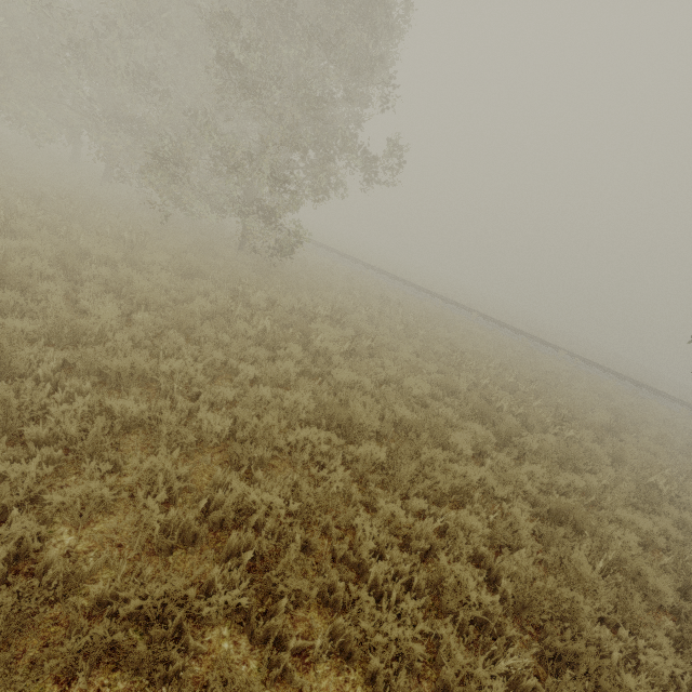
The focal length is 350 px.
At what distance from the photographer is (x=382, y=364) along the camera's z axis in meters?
9.84

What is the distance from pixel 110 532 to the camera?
344 centimetres

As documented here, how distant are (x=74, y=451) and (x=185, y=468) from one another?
1.41m

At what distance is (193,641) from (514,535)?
16.3 feet

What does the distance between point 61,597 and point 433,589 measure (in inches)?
143

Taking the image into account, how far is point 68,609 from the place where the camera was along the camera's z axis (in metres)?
2.74

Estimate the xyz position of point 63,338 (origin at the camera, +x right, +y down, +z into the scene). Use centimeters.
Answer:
(-451, -11, 552)

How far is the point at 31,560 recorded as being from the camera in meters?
3.00

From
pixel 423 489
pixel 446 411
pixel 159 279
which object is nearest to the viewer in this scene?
pixel 423 489

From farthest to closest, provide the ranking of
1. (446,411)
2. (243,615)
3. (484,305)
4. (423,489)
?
1. (484,305)
2. (446,411)
3. (423,489)
4. (243,615)

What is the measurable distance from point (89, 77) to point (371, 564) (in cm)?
1818

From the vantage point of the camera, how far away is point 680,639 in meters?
4.76

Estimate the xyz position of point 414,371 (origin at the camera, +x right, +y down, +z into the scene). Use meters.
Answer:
(2.01, 0.74, 10.13)

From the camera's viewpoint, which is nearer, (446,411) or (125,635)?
(125,635)

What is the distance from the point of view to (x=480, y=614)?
3945mm

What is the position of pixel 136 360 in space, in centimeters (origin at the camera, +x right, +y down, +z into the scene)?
(-330, 23, 546)

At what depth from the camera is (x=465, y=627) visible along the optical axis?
3.79 metres

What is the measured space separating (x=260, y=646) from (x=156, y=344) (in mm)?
5230

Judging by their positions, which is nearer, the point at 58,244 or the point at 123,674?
the point at 123,674

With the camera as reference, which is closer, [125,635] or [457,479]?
[125,635]

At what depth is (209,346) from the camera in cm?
653

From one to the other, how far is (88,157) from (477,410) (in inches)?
1261

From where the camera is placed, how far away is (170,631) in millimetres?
2748
